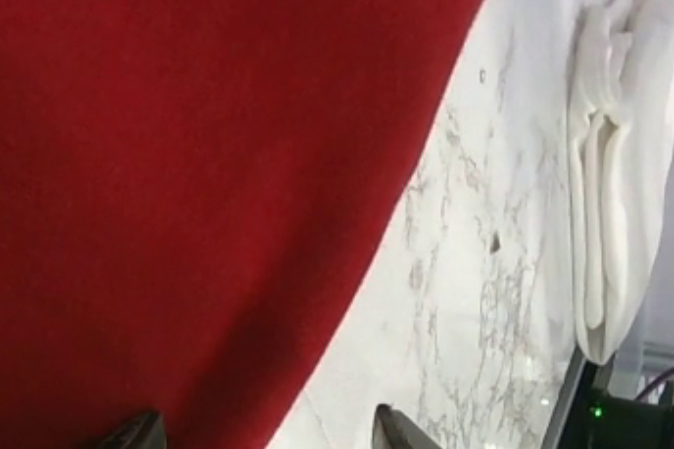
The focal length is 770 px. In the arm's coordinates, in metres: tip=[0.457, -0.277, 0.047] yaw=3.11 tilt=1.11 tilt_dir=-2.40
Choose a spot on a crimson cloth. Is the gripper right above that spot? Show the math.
Crimson cloth: at (28, 149)
Spot straight below the gripper: (188, 408)
Gap right in the picture ≈ -0.045 m
Gap up in the picture ≈ 0.052 m
Picture right, in the arm's axes = (cos(yaw), sin(yaw)) = (cos(3.11), sin(3.11)) = (-1.000, 0.032)
Picture up, in the arm's axes = (-sin(yaw), cos(yaw)) = (-0.032, -1.000)
Move = gap right × picture right + gap up × picture up = -0.045 × (-1.000, 0.032) + 0.052 × (-0.032, -1.000) = (0.043, -0.053) m
New position = tip + move = (0.457, -0.277) + (0.043, -0.053) = (0.500, -0.330) m
Length of the move = √(0.043² + (-0.053)²) = 0.068 m
Lined up (within 0.02 m)? 0.068 ≥ 0.02, so no
